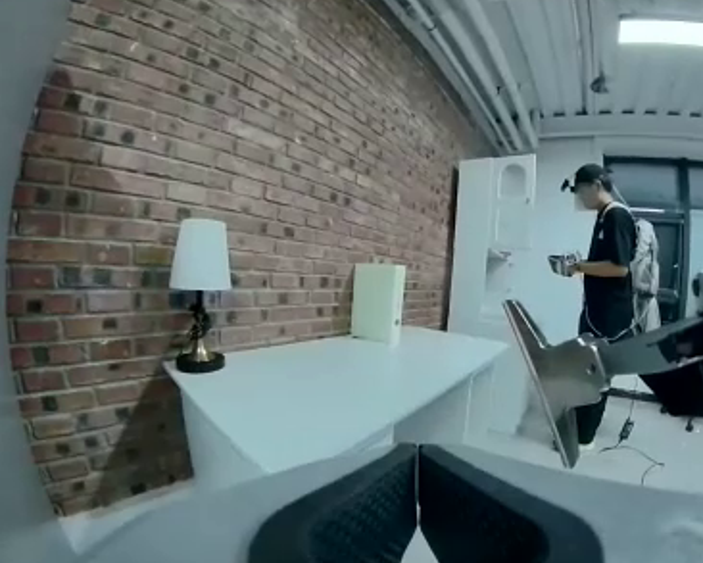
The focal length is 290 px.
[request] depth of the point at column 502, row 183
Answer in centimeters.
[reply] ~181 centimetres
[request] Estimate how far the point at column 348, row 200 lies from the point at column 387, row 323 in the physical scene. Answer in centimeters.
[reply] ~55 centimetres
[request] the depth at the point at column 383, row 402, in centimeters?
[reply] ~60 centimetres
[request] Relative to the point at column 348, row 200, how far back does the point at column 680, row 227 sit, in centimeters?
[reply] ~55 centimetres
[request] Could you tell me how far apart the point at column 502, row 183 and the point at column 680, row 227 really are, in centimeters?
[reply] ~230 centimetres
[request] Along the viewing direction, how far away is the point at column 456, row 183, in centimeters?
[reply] ~207 centimetres
